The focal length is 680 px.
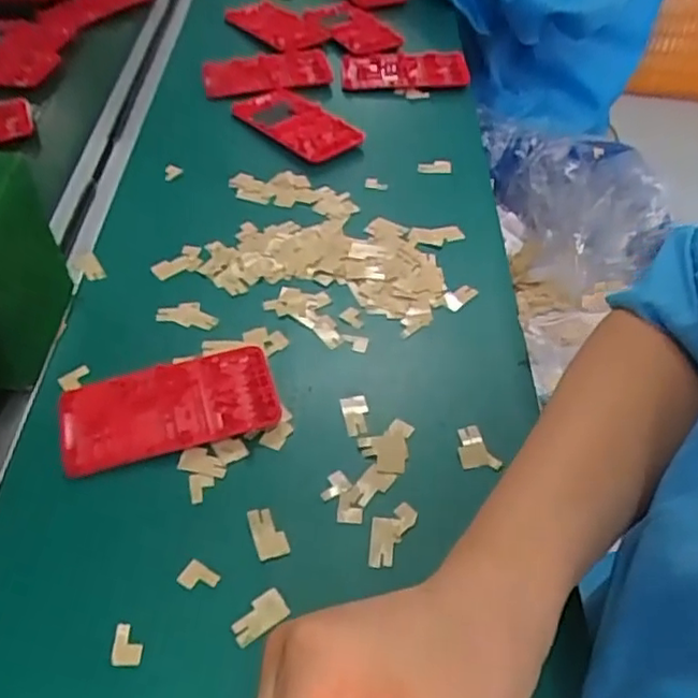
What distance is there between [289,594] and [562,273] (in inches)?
23.47

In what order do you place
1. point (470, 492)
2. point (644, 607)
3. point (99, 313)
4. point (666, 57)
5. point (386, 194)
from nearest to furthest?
point (644, 607)
point (470, 492)
point (99, 313)
point (386, 194)
point (666, 57)

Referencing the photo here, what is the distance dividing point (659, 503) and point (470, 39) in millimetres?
749

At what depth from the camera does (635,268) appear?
76.6cm

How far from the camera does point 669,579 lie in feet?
0.807

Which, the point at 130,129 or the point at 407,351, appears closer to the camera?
the point at 407,351

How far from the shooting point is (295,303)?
467 millimetres

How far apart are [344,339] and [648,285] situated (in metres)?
0.188

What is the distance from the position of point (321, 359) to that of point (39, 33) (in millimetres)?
562

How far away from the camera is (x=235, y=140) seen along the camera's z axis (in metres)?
0.617

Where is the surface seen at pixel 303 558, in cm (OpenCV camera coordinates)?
(-2.3, 10.7, 34.6)

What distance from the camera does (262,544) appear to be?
13.81 inches

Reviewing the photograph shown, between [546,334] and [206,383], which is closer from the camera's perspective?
[206,383]

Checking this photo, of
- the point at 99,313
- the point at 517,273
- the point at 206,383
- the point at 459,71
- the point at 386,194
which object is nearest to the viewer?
the point at 206,383

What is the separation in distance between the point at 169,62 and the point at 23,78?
16.0 cm

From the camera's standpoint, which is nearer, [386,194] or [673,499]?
[673,499]

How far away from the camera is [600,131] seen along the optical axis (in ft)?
2.968

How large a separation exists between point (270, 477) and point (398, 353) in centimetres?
12.1

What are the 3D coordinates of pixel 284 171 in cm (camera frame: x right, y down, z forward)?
(-5.5, -14.9, 57.5)

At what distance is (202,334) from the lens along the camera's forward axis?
0.451 m

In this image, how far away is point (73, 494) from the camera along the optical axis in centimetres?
36.5

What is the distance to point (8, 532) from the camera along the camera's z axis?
34.9cm

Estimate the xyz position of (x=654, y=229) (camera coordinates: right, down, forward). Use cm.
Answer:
(33.7, -13.2, 75.6)
